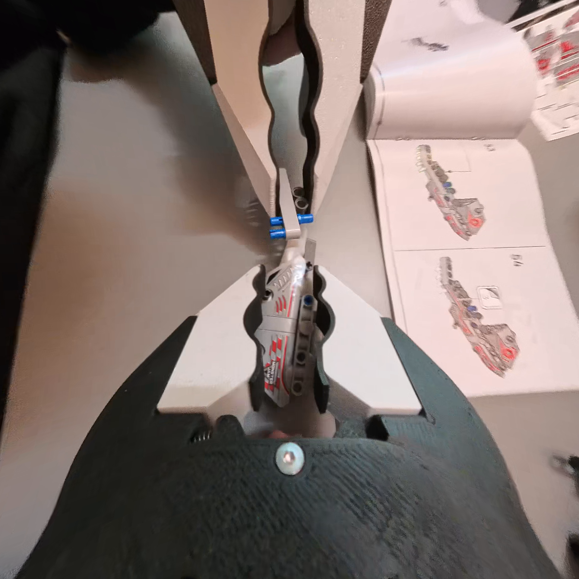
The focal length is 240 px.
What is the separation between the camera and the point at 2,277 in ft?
0.509

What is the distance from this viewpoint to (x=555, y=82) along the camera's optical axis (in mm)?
216

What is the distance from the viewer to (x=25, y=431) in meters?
0.134

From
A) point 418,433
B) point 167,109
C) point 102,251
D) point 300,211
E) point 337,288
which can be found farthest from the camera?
point 167,109

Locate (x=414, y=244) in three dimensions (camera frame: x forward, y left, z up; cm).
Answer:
(17.5, -9.0, 3.3)

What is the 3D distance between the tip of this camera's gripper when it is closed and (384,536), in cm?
12.6

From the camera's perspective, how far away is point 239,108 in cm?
10.6

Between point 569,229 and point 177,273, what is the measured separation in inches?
11.46

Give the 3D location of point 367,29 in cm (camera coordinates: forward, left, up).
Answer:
(10.4, -3.3, 11.1)

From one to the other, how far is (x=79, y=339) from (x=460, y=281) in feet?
0.825

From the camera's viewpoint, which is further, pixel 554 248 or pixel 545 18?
pixel 545 18

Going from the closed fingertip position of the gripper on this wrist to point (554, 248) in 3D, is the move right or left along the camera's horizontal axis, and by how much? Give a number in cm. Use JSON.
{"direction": "right", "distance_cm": 19.6}

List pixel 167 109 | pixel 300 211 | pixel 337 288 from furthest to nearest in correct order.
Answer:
pixel 167 109 → pixel 300 211 → pixel 337 288

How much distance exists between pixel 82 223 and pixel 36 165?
0.186ft

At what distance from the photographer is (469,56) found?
0.617 ft

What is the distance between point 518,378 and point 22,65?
394 mm

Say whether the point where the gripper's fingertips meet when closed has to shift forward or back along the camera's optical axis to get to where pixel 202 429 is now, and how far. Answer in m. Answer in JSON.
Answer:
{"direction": "back", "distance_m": 0.087}

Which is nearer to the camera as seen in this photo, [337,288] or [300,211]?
[337,288]

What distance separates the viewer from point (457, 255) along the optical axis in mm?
175

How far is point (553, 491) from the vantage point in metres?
0.140

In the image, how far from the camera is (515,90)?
18.3 cm

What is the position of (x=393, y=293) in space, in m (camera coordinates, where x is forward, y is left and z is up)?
(0.165, -0.071, -0.003)

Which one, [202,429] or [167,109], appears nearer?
[202,429]

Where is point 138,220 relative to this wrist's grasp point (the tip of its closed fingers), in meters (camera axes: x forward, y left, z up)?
(0.018, 0.106, 0.034)

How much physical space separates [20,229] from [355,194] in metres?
0.234

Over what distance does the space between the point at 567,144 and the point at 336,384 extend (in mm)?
301

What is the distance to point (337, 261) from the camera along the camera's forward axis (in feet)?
0.558
